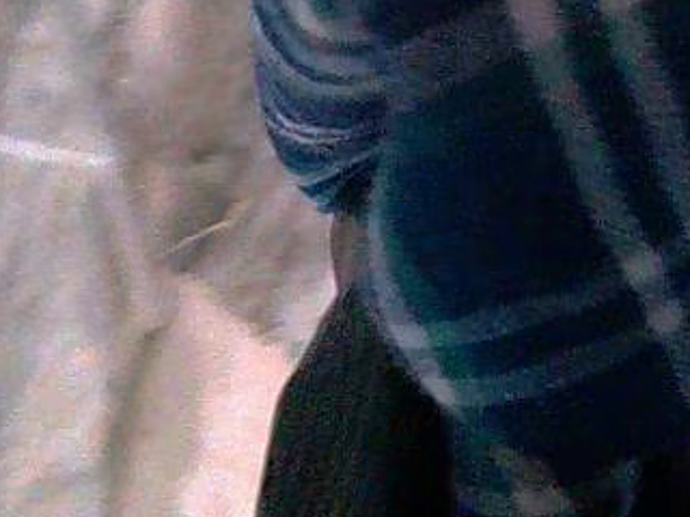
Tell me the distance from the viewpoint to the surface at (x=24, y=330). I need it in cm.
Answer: 92.5
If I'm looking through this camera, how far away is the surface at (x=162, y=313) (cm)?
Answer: 88.7
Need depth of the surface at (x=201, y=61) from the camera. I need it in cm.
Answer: 96.4
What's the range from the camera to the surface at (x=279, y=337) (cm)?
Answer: 84.6
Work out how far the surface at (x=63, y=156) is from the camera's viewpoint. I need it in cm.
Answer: 80.6
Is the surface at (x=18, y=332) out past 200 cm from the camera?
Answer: No
